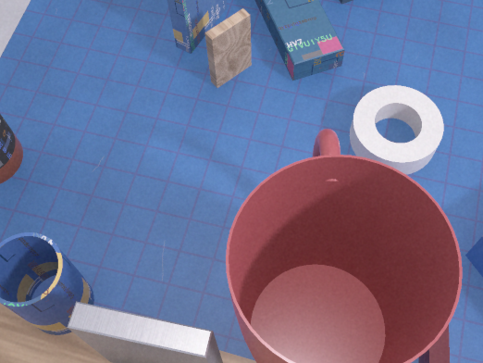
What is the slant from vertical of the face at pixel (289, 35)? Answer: 90 degrees.
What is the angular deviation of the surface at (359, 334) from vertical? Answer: 90 degrees.
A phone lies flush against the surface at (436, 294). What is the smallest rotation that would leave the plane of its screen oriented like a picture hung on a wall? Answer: 2 degrees.
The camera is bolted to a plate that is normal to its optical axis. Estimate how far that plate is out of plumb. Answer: 63 degrees.
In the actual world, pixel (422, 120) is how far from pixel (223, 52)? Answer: 143 mm.
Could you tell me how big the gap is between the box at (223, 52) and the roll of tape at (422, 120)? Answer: 87 mm.
